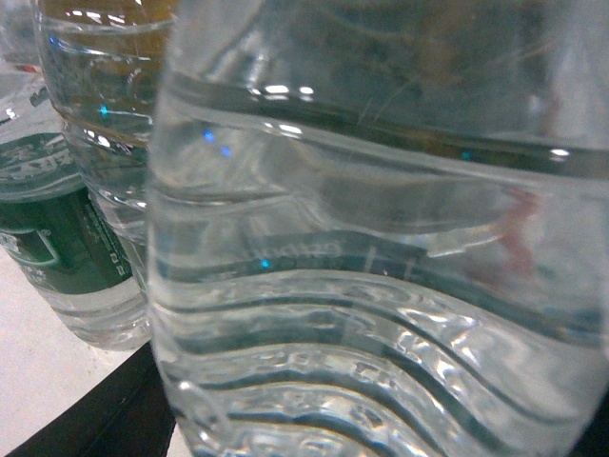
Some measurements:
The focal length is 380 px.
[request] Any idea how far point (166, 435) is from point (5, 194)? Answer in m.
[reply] 0.102
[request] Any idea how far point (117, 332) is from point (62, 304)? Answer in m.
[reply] 0.034
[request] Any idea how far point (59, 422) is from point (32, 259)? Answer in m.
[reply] 0.109
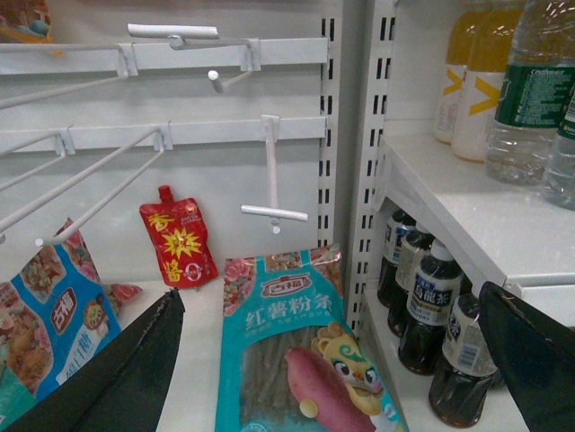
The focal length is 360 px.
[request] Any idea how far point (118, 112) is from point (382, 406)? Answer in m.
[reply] 0.486
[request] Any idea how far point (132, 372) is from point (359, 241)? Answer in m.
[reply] 0.585
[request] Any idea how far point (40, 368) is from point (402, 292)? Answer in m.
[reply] 0.442
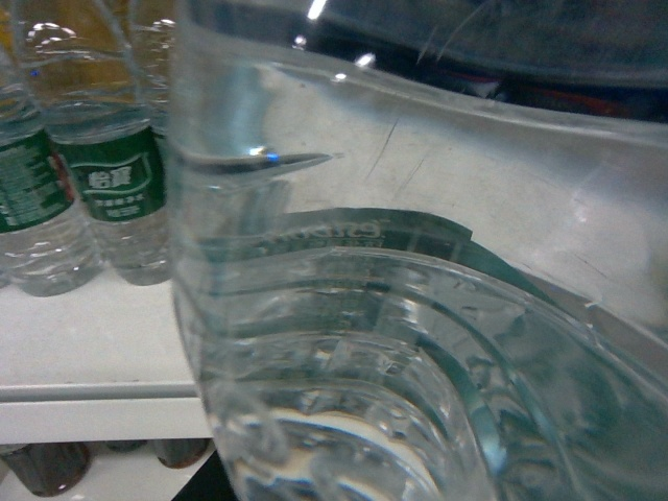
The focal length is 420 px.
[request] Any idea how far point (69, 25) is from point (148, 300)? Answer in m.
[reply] 0.181
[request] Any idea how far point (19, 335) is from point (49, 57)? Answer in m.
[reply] 0.188
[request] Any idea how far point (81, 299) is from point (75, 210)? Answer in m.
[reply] 0.070
